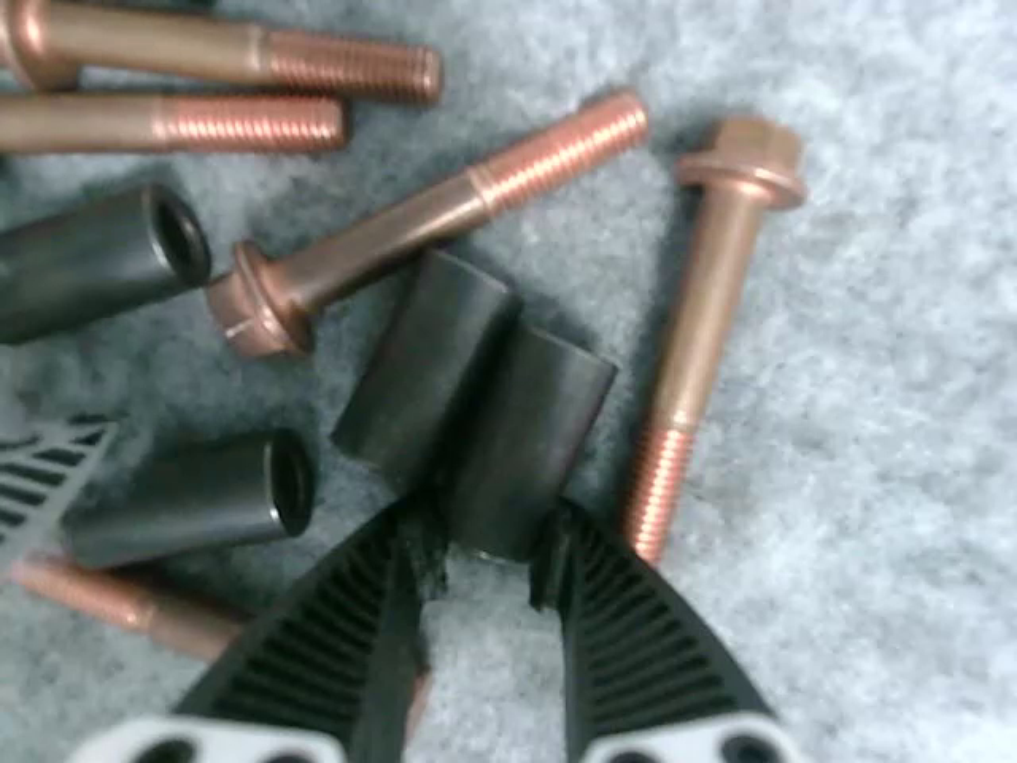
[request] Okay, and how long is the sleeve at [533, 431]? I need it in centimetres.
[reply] roughly 3.8 centimetres
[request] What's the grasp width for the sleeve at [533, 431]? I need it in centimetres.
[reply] roughly 1.8 centimetres
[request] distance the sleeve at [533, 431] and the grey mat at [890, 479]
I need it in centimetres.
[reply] roughly 6.6 centimetres
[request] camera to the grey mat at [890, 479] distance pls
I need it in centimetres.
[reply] roughly 12.8 centimetres
